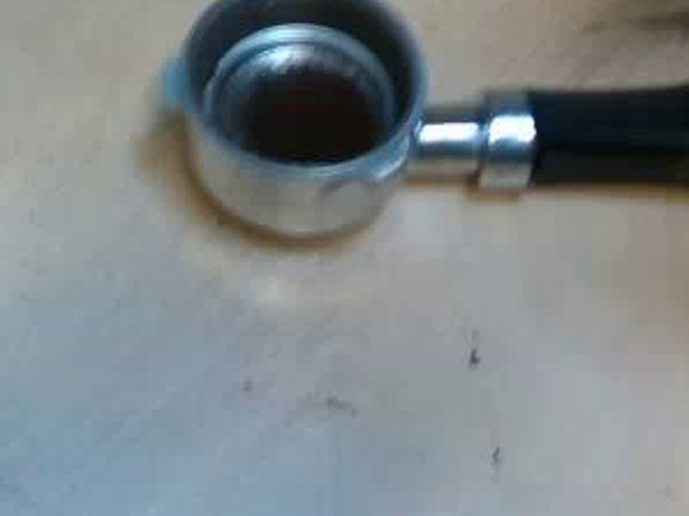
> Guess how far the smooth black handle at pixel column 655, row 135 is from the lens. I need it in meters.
0.363m
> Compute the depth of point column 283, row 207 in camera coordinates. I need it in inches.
13.3in
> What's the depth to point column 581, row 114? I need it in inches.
14.3in
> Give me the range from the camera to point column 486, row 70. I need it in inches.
15.6in
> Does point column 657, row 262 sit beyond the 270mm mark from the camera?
Yes
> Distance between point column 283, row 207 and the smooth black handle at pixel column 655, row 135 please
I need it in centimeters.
10.0cm
